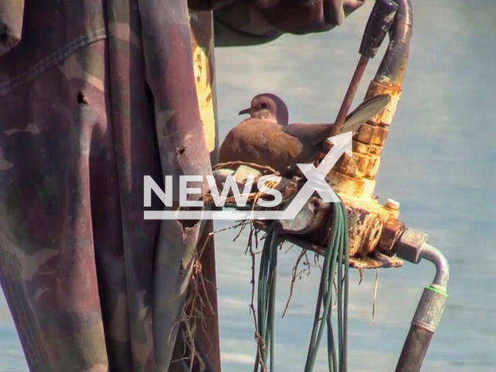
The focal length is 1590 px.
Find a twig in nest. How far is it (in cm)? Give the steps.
Pixel: (298, 273)
Endpoints: (281, 317), (308, 251)
Size in the image = √((308 − 281)² + (317 − 251)²) = 71 px
Real size ≈ 8.6 cm
Distance from the camera = focal length × real size / size in the image = 1590 × 8.6 / 71 = 192.6 cm
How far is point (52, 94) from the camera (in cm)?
185.8
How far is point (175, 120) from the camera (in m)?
1.84
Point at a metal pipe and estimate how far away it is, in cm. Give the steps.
Pixel: (439, 264)
Endpoints: (426, 242), (446, 290)
Size in the image = √((446 − 426)² + (290 − 242)²) = 52 px
Real size ≈ 6.0 cm
Distance from the camera = focal length × real size / size in the image = 1590 × 6.0 / 52 = 183.5 cm
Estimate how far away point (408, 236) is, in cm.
186.1
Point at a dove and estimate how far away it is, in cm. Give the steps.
Pixel: (288, 138)
Endpoints: (218, 155), (389, 101)
Size in the image = √((389 − 218)² + (155 − 101)²) = 179 px
Real size ≈ 22.3 cm
Distance from the camera = focal length × real size / size in the image = 1590 × 22.3 / 179 = 198.1 cm
